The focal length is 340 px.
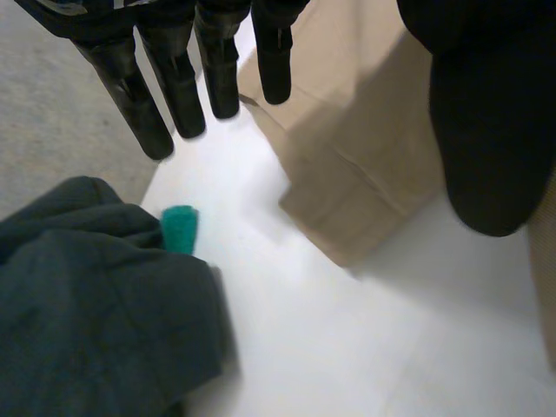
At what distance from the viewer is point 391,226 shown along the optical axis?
0.15 metres

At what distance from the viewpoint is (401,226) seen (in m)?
0.15

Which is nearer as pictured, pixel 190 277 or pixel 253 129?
pixel 190 277

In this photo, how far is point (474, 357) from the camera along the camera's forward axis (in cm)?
11.3

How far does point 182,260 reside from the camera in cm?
23.3

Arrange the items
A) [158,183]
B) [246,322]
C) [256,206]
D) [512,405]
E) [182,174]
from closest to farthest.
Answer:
[512,405] < [246,322] < [256,206] < [182,174] < [158,183]

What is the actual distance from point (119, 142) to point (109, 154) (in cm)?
2.4

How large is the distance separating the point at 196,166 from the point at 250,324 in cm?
24.3

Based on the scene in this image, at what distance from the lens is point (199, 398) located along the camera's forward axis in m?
0.22

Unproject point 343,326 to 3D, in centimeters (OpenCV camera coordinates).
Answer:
(3.0, 5.4, 16.0)

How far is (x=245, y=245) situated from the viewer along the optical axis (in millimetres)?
251

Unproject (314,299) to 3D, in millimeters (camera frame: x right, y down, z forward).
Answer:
(19, 47, 181)

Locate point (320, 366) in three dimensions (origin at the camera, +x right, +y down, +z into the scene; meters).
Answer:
(0.020, 0.074, 0.163)

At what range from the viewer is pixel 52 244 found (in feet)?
0.61

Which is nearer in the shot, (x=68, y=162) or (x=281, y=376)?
(x=281, y=376)

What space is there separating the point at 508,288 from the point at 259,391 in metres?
0.14

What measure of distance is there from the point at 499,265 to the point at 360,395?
0.08 m

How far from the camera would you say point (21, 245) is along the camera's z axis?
0.28 metres

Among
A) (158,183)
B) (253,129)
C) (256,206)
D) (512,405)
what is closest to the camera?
(512,405)

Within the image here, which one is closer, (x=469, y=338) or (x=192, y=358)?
(x=469, y=338)

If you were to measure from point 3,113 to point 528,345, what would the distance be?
61.7 centimetres

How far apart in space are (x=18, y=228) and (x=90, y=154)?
27.9 centimetres

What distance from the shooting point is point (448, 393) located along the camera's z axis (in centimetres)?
11.6
